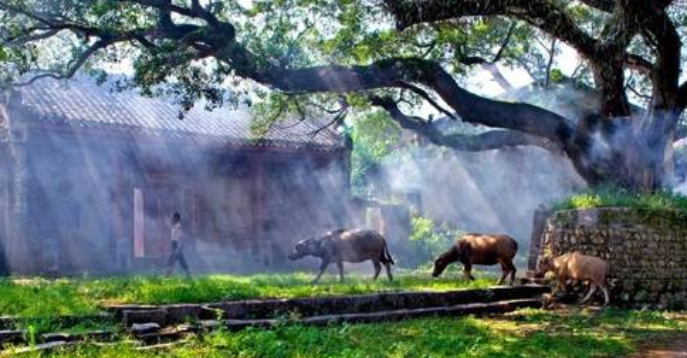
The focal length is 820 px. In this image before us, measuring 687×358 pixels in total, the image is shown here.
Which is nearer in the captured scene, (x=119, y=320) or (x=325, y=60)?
(x=119, y=320)

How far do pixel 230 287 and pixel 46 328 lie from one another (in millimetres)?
4848

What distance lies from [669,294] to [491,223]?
716 inches

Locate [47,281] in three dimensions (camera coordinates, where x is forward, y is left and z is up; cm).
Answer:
(1694, 616, -214)

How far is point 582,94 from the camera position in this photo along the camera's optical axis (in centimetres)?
2358

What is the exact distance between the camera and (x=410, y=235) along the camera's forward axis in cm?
2998

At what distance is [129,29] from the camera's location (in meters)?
15.9

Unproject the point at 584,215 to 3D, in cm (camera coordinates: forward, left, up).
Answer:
(1745, -512, -77)

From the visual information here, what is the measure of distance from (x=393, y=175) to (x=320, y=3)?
887 inches

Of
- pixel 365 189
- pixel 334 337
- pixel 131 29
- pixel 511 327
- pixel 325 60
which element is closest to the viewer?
pixel 334 337

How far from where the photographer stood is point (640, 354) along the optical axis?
10.3 metres

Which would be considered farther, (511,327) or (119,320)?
(511,327)

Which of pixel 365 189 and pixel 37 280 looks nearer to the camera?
pixel 37 280

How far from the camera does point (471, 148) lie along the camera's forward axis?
2313cm

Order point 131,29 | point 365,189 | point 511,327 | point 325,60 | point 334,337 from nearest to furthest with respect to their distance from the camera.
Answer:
point 334,337
point 511,327
point 131,29
point 325,60
point 365,189

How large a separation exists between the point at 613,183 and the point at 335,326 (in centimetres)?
942

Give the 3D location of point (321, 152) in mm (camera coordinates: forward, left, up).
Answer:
(25871, 700, 835)

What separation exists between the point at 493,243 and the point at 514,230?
53.9 feet

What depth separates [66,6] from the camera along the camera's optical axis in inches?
557

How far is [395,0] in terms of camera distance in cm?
1626

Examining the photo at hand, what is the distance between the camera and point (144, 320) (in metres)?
10.4

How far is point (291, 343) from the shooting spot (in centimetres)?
952

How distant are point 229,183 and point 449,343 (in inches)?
626
